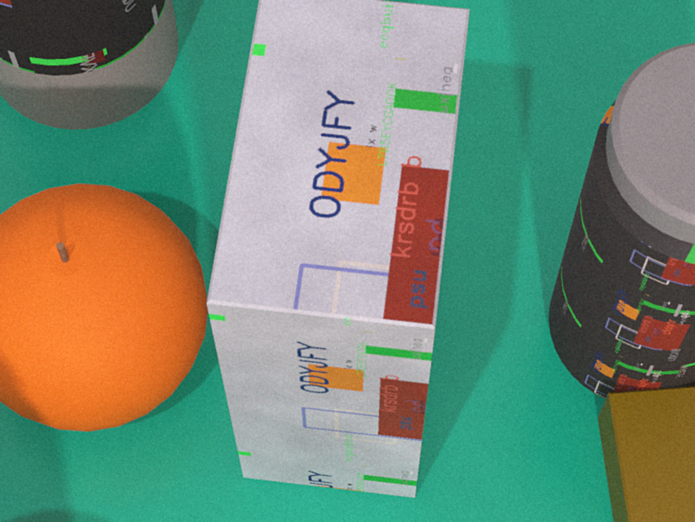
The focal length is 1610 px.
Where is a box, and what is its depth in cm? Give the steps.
Position in the image: (337, 238)
Edge pixels: (220, 228), (442, 253)
Apparent span = √((442 - 220)² + (253 - 228)²) = 223 px
Actual span ≈ 6.0 cm
Distance = focal length · actual span / apparent span = 1610 · 6.0 / 223 = 43.3 cm
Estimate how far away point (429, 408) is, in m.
0.57
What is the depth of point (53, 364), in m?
0.51
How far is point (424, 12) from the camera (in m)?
0.46
